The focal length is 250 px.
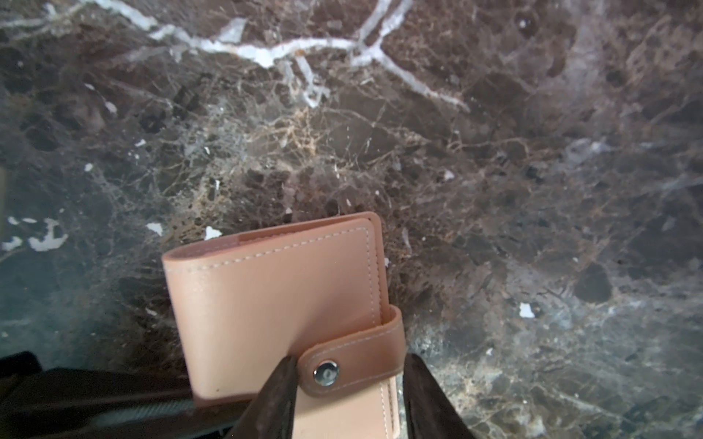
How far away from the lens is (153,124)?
0.370ft

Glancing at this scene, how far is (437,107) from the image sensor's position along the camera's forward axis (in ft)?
0.343

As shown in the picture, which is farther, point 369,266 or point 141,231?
point 141,231

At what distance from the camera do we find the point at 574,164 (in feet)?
0.341

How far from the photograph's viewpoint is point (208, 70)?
109 millimetres

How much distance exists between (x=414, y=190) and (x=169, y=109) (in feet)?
0.381

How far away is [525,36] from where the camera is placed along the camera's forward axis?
10.0cm

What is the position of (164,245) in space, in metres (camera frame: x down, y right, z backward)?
(0.008, -0.089, -0.119)

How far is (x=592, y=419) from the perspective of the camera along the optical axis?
0.116m

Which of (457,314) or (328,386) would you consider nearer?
(328,386)

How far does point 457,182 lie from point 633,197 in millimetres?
73

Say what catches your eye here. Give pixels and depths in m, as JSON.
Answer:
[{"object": "metal stud", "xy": [326, 373], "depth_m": 0.086}]

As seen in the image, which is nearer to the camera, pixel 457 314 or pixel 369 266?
pixel 369 266

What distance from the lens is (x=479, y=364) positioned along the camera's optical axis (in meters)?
0.116

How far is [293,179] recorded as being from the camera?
0.367 feet

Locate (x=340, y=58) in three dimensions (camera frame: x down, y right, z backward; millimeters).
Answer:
(-67, -4, -105)

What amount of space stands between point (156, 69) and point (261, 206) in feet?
0.241

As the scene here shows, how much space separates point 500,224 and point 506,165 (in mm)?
24
